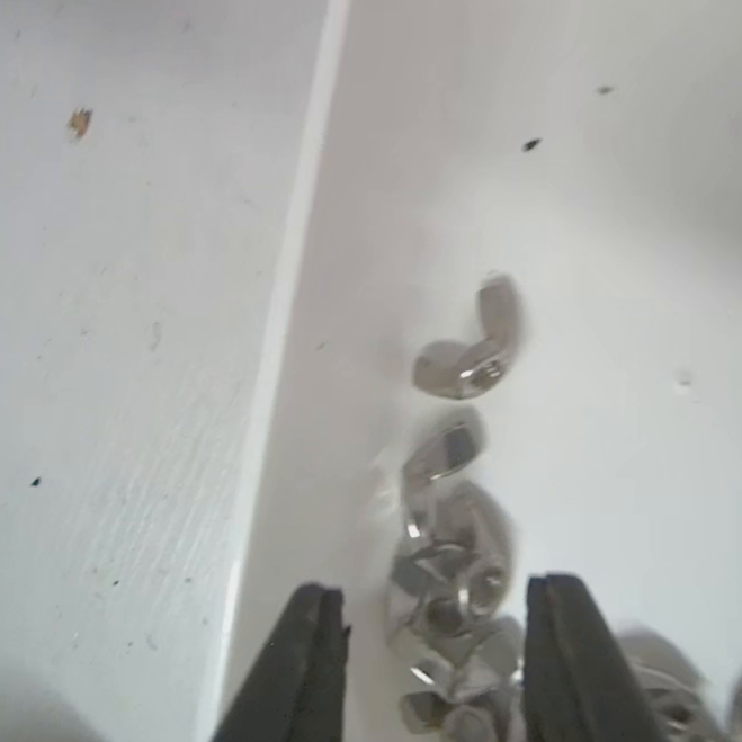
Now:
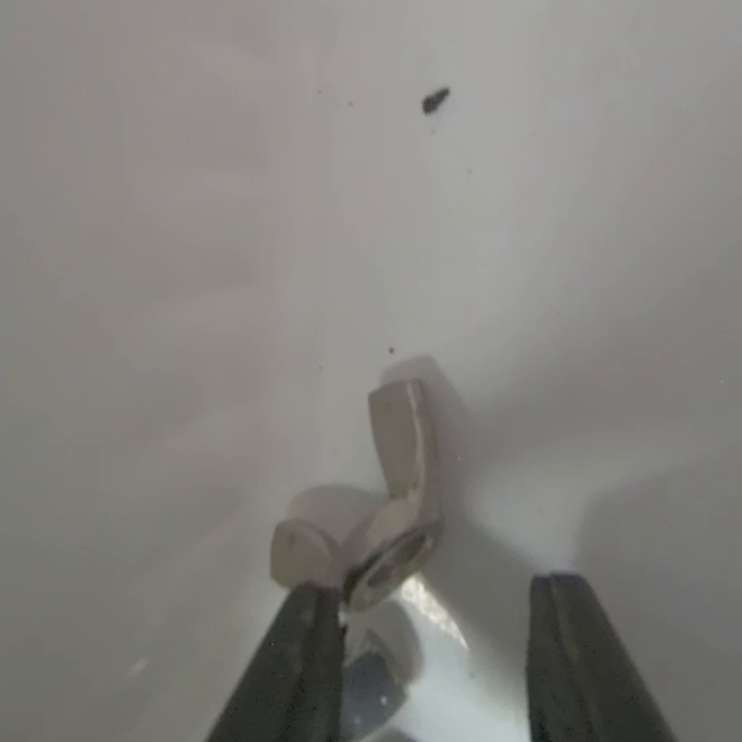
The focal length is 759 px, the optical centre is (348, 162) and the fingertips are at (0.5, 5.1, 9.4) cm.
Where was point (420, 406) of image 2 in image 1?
[507, 299]
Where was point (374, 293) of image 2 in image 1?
[485, 238]
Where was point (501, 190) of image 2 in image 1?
[559, 194]
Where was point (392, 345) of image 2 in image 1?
[492, 267]
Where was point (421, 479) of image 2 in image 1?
[502, 334]
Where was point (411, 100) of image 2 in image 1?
[519, 142]
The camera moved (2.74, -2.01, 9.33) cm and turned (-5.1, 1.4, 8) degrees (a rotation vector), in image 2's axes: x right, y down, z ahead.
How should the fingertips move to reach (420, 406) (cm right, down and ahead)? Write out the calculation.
Match in image 1: (507, 299)
Lens distortion: small
With the camera's turn undone = (507, 299) rotated by (5.1, -1.4, -8) degrees = (499, 208)
Disparity in y = 208 - 406 = -198 px
Pixels from centre = 208 - 162 = 46 px
Depth = (focal length × move down - pixels from centre × move ahead) / disparity = (759 × (-2.01) - 46 × 9.33) / (-198) = (-1525.59 - 429.18) / (-198) = -1954.77 / (-198) = 9.9 cm
Right of the camera ≈ 0.9 cm
Down from the camera ≈ 3.0 cm
Offset = (right, down, depth) - fingertips = (0.9, 3.0, 9.9) - (0.5, 5.1, 9.4) = (0.4, -2.1, 0.5) cm
Would closing now pinch that exact spot? maybe
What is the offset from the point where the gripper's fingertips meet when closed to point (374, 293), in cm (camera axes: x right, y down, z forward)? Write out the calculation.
Match in image 1: (485, 238)
Lens distortion: small
With the camera's turn undone = (485, 238) rotated by (5.1, -1.4, -8) degrees = (470, 152)
Disparity in y = 152 - 293 = -141 px
Pixels from centre = 152 - 162 = -10 px
Depth = (focal length × move down - pixels from centre × move ahead) / disparity = (759 × (-2.01) - (-10) × 9.33) / (-141) = (-1525.59 - (-93.3)) / (-141) = -1432.29 / (-141) = 10.2 cm
Right of the camera ≈ 0.3 cm
Down from the camera ≈ 1.6 cm
Offset = (right, down, depth) - fingertips = (0.3, 1.6, 10.2) - (0.5, 5.1, 9.4) = (-0.2, -3.5, 0.8) cm
Would closing now pinch that exact spot? no
